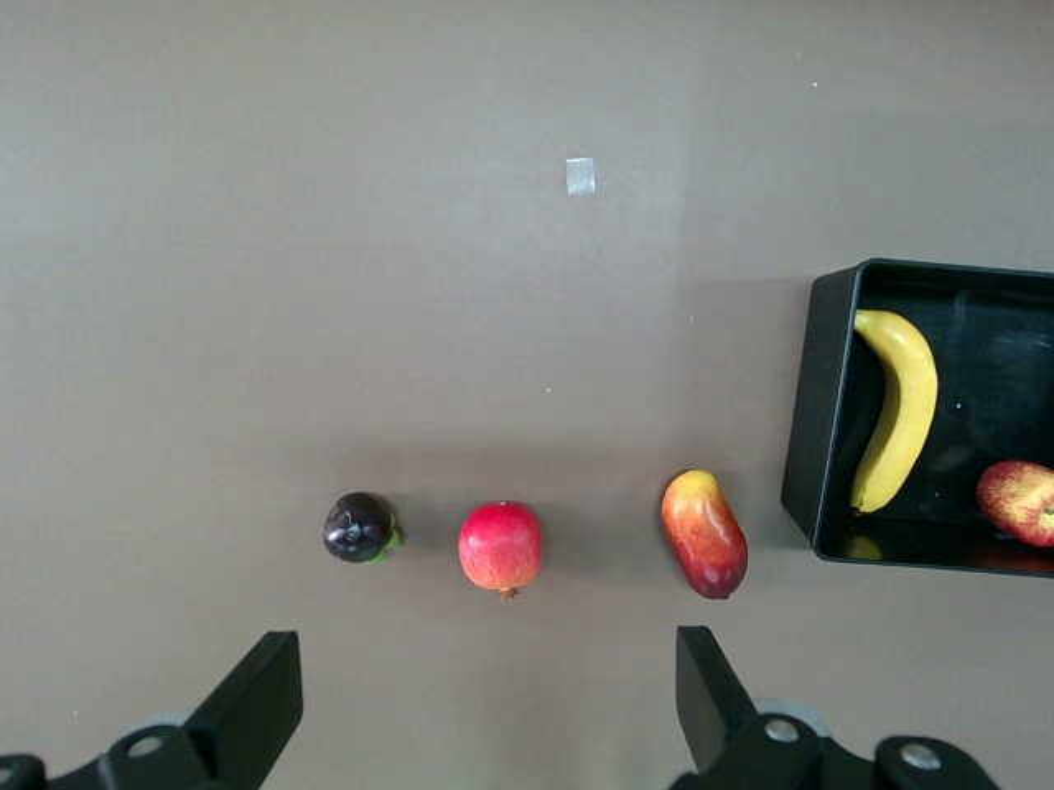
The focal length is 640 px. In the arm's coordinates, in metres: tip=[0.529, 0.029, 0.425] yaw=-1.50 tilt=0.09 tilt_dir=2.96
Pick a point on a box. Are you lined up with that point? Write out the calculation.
Box: at (816, 428)
Going straight down, the gripper lands at: (531, 389)
Offset right in the picture: about 0.238 m
Offset up in the picture: about -0.027 m
Picture right, in the arm's axes = (cos(yaw), sin(yaw)) = (cos(-1.50), sin(-1.50)) = (0.071, -0.997)
Picture up, in the arm's axes = (-sin(yaw), cos(yaw)) = (0.997, 0.071)
Move = offset right * picture right + offset up * picture up = 0.238 * (0.071, -0.997) + (-0.027) * (0.997, 0.071) = (-0.010, -0.239) m
New position = tip + move = (0.529, 0.029) + (-0.010, -0.239) = (0.519, -0.210) m
Length of the move = sqrt((-0.010)^2 + (-0.239)^2) = 0.239 m
Lined up (within 0.02 m)? 0.239 >= 0.02, so no
